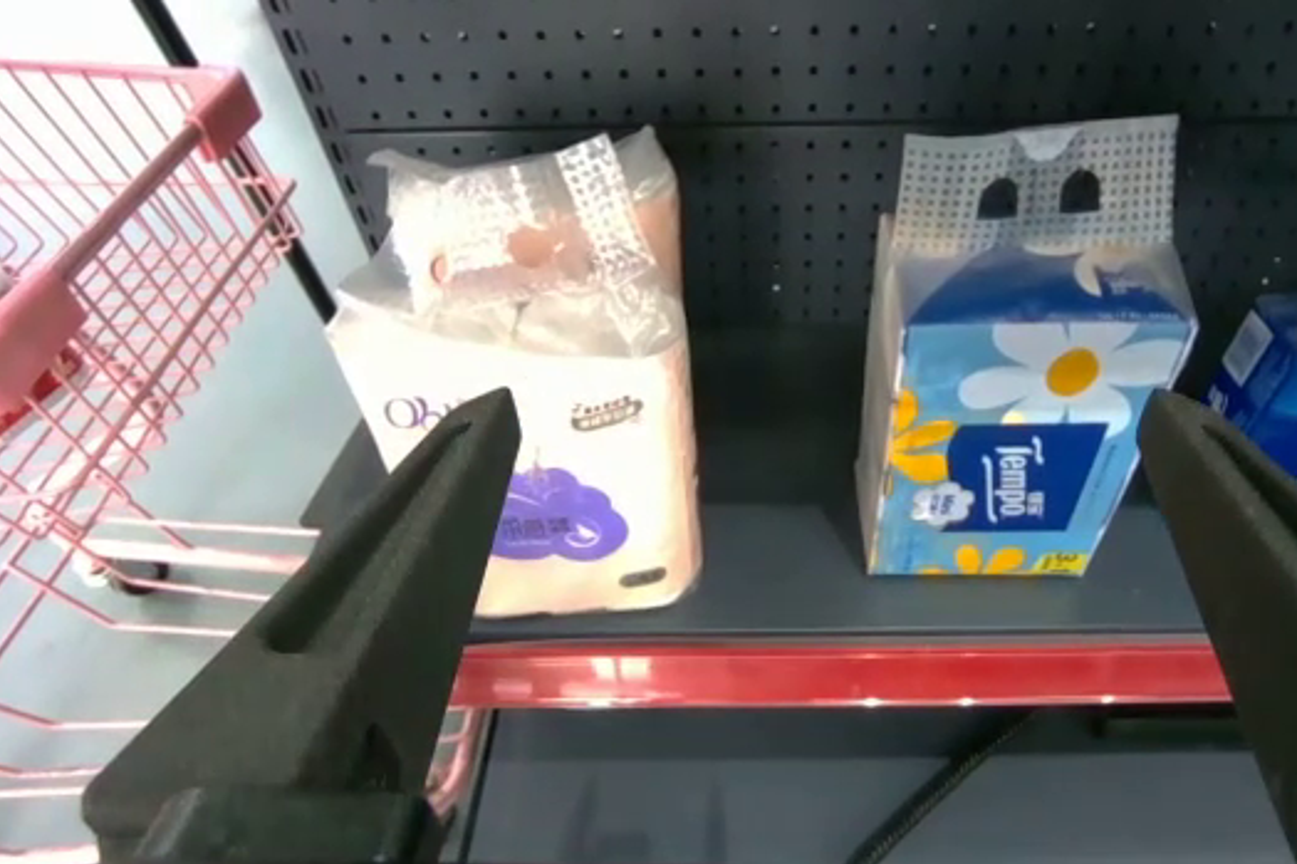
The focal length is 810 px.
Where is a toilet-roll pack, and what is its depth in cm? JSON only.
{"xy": [530, 372], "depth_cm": 36.8}
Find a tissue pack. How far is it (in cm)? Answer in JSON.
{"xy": [1038, 407], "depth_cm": 39.7}
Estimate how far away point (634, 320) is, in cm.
37.2
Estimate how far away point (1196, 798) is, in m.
0.781
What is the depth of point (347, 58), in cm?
51.2
